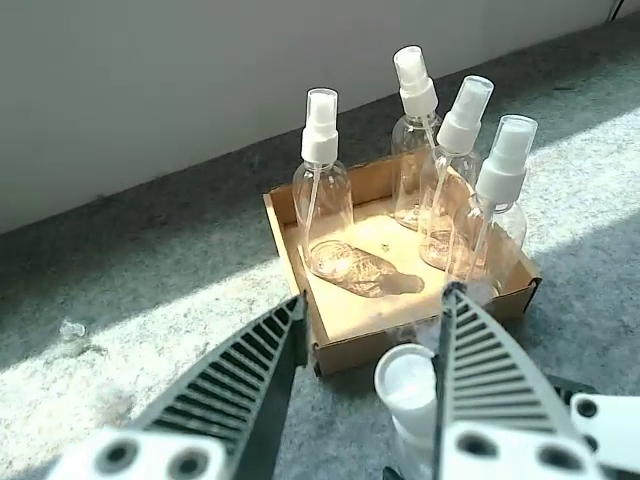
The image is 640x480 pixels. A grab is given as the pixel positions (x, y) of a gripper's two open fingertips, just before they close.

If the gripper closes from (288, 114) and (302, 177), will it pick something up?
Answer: No

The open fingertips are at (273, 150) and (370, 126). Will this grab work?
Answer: Yes

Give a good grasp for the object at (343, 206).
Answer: [[293, 159], [360, 128]]

